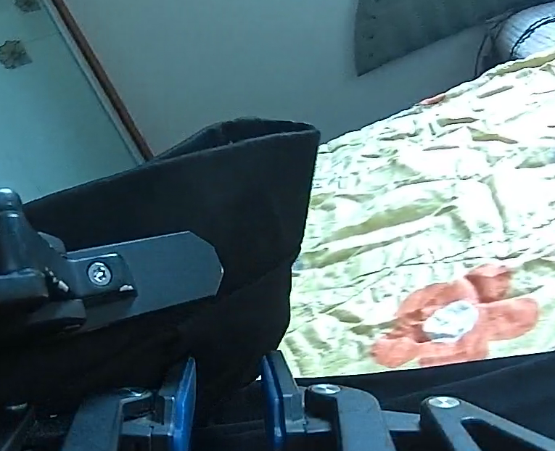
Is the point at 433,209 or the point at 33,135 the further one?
the point at 33,135

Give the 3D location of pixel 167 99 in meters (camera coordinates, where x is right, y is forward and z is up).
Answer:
(-0.346, 1.667, 0.401)

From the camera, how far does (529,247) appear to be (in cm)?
30.5

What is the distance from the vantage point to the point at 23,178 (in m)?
1.27

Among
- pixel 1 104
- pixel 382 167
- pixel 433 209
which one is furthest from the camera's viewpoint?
pixel 1 104

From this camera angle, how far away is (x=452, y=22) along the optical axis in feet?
4.31

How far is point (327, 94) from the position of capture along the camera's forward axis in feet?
4.99

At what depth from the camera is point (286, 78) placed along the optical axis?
5.035 ft

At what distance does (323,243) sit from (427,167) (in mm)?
128

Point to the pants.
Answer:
[233,217]

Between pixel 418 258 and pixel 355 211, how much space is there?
0.14 m

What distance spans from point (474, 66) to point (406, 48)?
19.2 cm

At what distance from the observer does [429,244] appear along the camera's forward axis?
1.225 ft

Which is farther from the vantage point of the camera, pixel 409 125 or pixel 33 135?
pixel 33 135

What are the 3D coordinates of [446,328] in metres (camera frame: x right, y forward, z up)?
(0.092, 0.282, -0.055)

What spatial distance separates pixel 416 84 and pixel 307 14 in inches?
14.16

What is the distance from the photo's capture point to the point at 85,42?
1640mm

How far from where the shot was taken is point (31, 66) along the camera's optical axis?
55.96 inches
